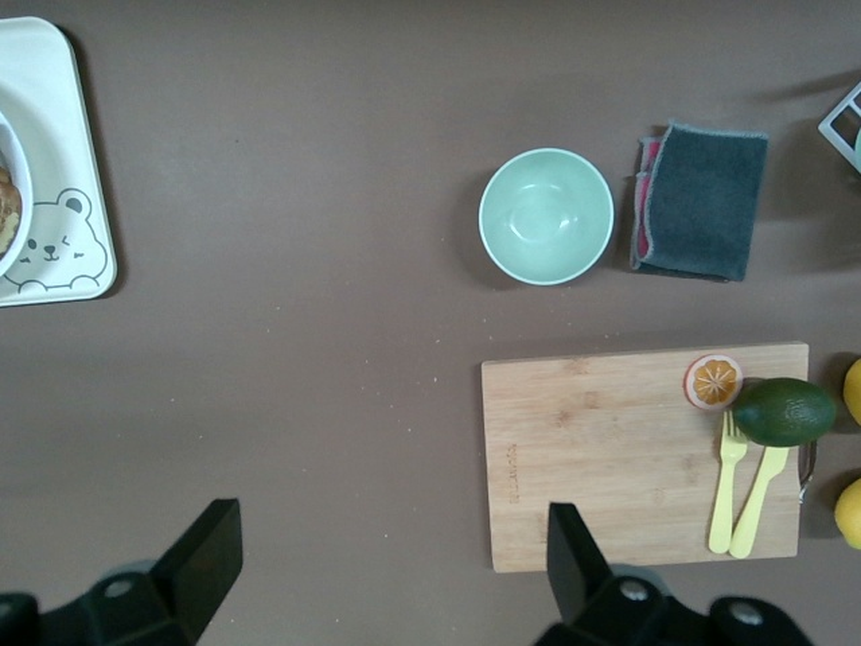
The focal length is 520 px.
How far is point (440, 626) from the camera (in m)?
0.60
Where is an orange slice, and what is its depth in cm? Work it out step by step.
Position in the image: (713, 377)
Endpoints: (685, 382), (741, 382)
Apparent size = 741 − 685 = 56 px
Physical size ≈ 5.7 cm
Distance from the camera = focal length × physical size / apparent size = 520 × 5.7 / 56 = 52.9 cm
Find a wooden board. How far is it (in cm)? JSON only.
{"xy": [602, 434], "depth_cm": 53.9}
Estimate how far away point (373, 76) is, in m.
0.50
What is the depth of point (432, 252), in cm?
52.6
